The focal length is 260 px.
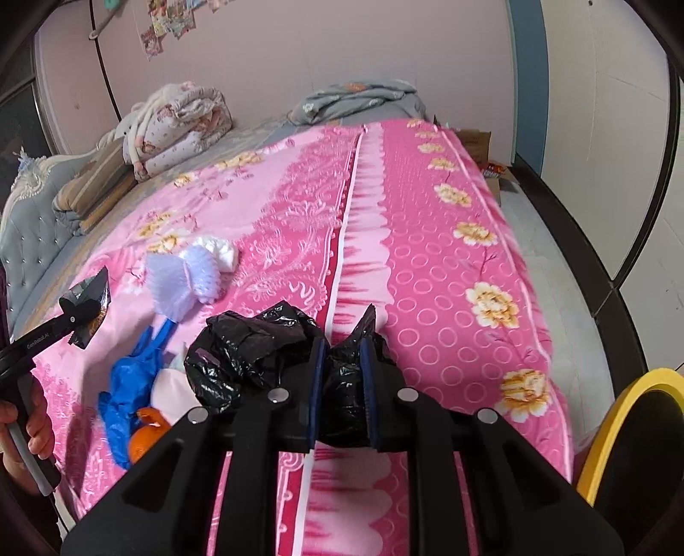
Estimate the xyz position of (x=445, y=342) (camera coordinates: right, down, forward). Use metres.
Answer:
(0.073, 0.047, 0.175)

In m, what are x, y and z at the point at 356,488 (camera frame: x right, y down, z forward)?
(0.007, 0.117, 0.111)

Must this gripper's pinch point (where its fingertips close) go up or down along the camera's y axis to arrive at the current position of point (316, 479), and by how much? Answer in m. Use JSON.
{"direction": "down", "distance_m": 0.080}

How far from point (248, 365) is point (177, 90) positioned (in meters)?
1.723

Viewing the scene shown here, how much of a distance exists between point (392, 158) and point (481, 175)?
0.526 ft

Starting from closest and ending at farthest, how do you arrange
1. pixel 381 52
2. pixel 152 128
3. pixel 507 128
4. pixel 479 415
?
pixel 479 415 → pixel 152 128 → pixel 381 52 → pixel 507 128

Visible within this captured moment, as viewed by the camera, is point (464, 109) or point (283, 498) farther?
point (464, 109)

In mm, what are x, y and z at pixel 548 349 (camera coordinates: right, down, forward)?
(180, 63, 173)

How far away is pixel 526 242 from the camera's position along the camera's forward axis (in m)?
1.007

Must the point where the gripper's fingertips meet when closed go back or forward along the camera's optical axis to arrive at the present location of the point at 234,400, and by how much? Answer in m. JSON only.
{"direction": "back", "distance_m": 0.032}

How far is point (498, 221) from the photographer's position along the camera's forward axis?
28.8 cm

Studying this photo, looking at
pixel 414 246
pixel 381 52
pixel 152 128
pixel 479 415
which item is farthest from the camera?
pixel 381 52

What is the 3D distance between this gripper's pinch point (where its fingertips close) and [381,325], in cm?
7.0

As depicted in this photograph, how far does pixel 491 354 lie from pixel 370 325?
3.90 inches

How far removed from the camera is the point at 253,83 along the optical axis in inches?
49.80

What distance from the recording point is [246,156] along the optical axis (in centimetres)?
67.0

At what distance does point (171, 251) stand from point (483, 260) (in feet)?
1.380

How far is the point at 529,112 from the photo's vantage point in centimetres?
93.9

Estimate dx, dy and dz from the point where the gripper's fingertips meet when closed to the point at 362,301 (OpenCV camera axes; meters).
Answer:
(0.014, -0.017, 0.083)

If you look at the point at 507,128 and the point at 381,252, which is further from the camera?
the point at 507,128

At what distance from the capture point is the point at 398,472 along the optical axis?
11.5 cm

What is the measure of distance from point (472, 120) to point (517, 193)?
515 millimetres

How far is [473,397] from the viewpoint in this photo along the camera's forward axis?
0.144m

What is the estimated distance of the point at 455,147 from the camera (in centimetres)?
44.8

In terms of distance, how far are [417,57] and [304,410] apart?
163.8 centimetres

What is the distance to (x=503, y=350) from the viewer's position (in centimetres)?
16.4
